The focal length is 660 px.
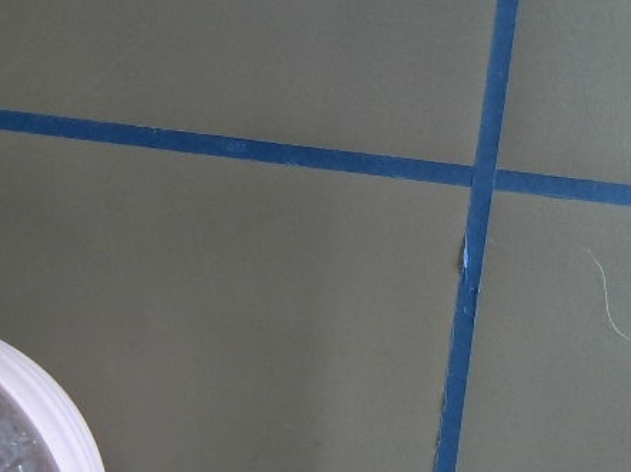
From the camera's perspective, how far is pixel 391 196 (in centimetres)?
32.1

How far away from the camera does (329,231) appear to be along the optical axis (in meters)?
0.32

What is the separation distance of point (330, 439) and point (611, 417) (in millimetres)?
137

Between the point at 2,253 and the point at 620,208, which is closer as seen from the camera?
the point at 620,208

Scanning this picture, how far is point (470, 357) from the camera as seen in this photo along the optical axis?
31.8 centimetres

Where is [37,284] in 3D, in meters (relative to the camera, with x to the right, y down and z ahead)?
(-0.138, 0.024, 0.335)

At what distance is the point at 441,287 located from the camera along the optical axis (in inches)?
12.57

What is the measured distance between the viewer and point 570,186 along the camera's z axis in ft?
1.03

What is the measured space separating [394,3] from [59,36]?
0.547 feet

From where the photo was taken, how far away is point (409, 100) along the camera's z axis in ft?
1.05

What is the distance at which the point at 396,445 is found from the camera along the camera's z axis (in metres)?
0.32

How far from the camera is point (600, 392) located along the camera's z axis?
0.31 m

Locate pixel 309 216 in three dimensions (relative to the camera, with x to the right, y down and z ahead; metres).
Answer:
(-0.003, -0.010, 0.324)

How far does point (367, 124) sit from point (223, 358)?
0.14 metres

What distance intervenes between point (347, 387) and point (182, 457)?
0.09m

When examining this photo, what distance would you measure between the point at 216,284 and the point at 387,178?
99mm

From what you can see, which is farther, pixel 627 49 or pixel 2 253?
pixel 2 253

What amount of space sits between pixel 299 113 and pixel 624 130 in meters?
0.16

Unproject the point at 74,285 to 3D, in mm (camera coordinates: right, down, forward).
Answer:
(-119, 25, 333)

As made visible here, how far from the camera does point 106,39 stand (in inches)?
13.07

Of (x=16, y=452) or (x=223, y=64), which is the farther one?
(x=223, y=64)
